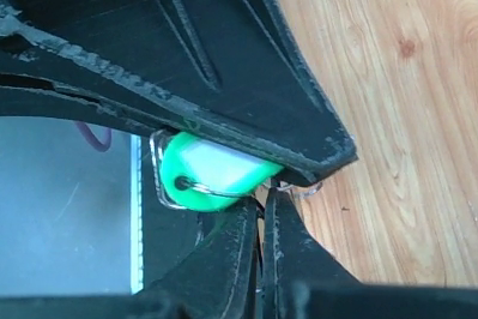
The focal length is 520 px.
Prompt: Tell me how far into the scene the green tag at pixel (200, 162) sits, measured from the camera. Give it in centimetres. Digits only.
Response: 12.5

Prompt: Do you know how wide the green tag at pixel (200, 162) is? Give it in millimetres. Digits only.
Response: 16

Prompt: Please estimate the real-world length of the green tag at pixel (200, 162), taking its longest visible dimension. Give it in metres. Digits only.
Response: 0.023

